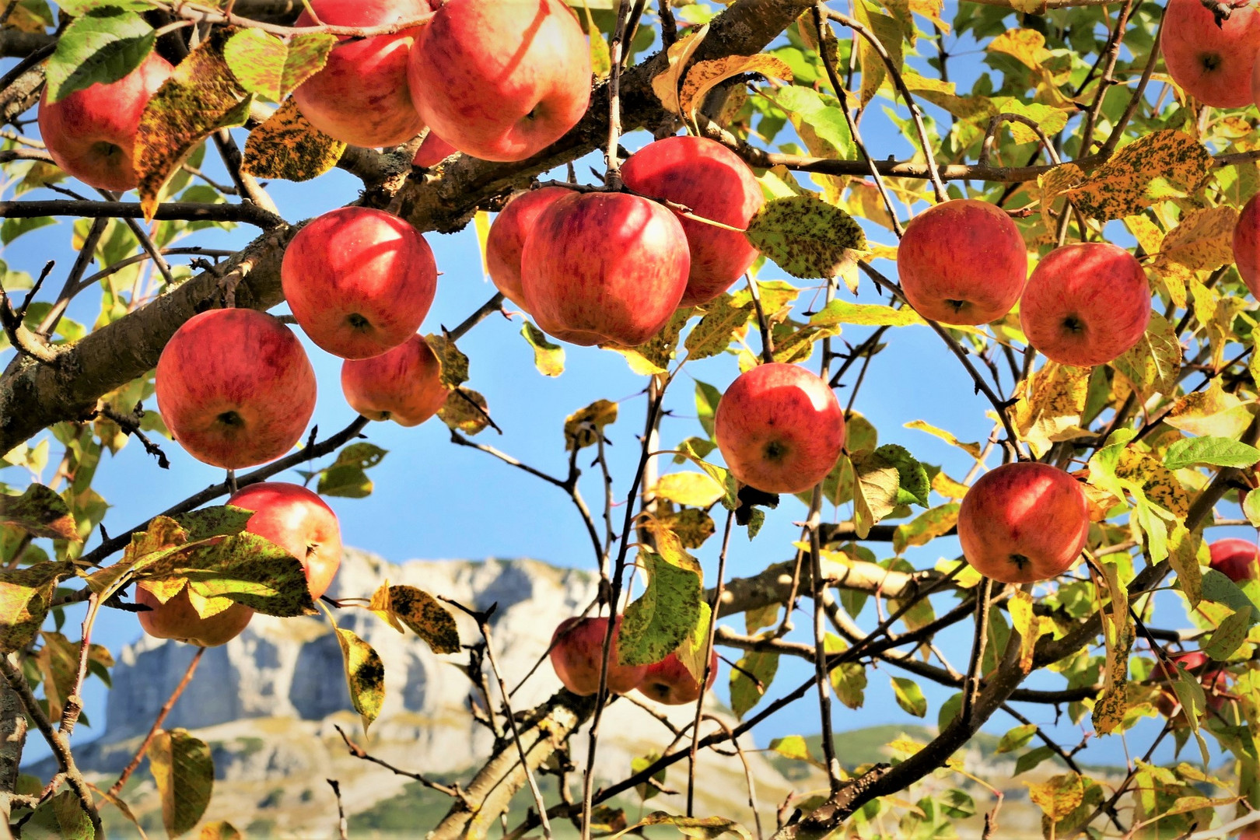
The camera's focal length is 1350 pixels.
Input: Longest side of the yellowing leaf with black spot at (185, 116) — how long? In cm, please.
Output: 7.6 cm
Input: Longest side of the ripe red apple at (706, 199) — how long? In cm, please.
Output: 7.5 cm
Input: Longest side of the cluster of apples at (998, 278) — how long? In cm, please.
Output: 14.2 cm
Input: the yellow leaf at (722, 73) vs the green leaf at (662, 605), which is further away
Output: the green leaf
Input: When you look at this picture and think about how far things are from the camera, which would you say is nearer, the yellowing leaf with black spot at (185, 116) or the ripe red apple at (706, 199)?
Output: the yellowing leaf with black spot
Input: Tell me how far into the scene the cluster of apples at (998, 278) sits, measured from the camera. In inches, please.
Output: 27.8 in
